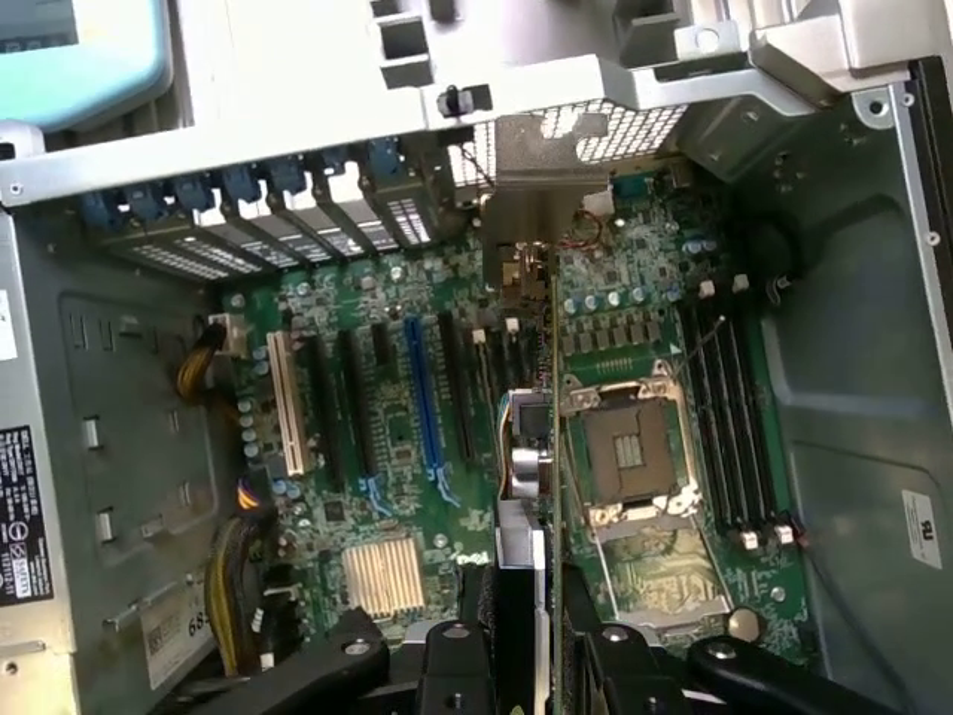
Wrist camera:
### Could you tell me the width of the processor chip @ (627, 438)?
4.9 centimeters.

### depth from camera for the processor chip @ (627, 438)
35.2 centimeters.

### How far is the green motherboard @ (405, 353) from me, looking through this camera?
35.9 centimeters.

